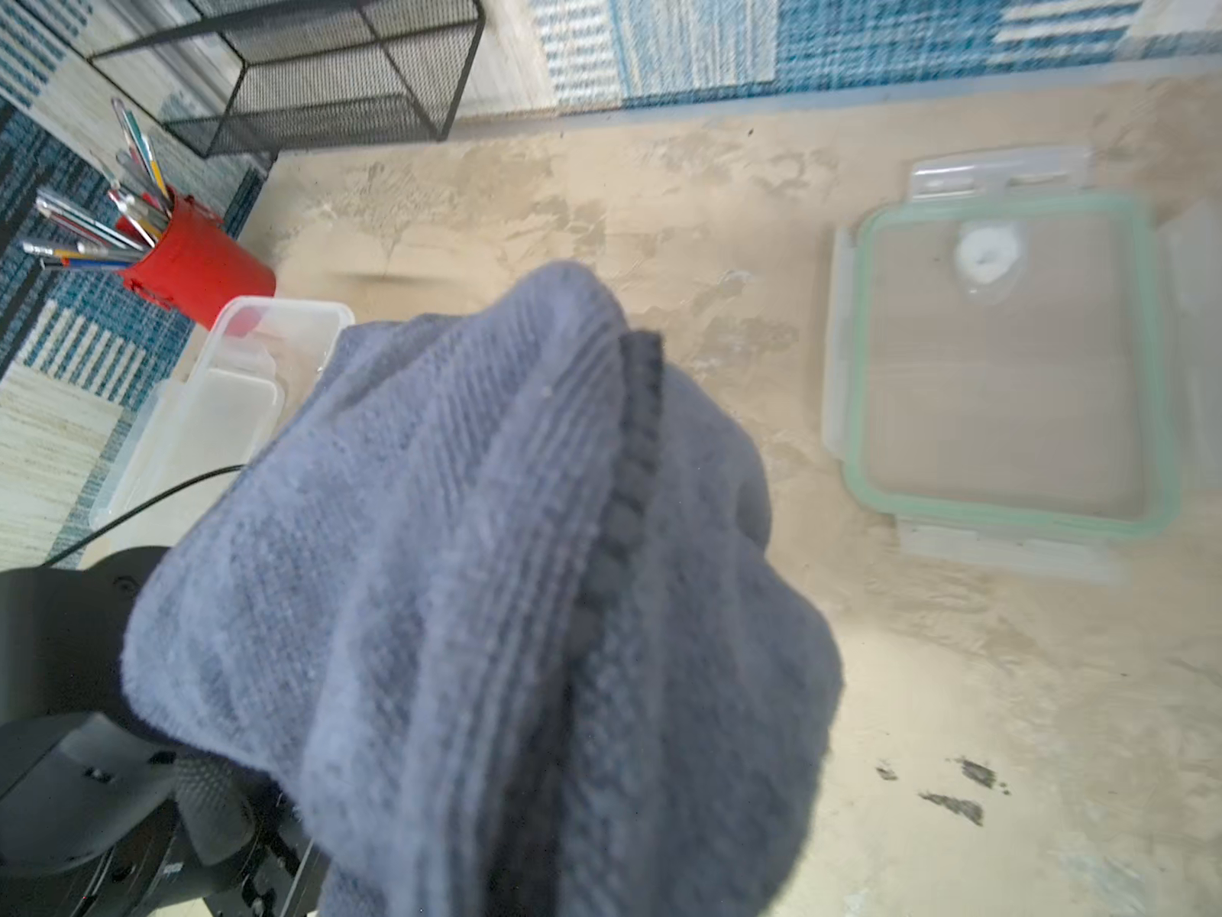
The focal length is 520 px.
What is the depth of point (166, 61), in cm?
60.3
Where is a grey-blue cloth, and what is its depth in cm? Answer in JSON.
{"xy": [508, 724], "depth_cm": 5.1}
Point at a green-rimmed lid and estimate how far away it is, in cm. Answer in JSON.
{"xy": [1007, 403], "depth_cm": 29.0}
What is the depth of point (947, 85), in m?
0.38
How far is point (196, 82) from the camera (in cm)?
62.5
